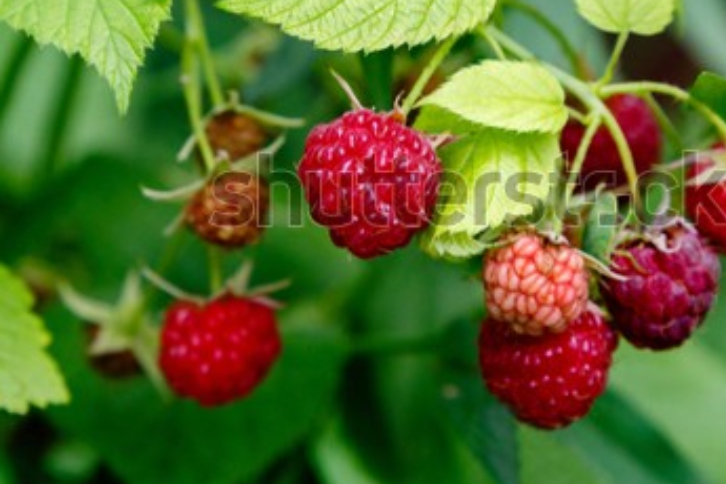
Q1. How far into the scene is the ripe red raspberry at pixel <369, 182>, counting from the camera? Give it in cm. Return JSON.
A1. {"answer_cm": 32.8}

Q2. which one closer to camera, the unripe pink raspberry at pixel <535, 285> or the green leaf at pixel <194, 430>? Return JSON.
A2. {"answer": "unripe pink raspberry"}

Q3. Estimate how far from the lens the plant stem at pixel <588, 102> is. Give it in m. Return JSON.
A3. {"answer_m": 0.342}

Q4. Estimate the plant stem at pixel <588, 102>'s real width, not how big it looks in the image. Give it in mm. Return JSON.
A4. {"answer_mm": 2}

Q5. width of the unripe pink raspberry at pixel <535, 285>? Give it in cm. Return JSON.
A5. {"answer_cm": 1.5}

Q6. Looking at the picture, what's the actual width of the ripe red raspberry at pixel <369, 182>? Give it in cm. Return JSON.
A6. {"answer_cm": 1.9}

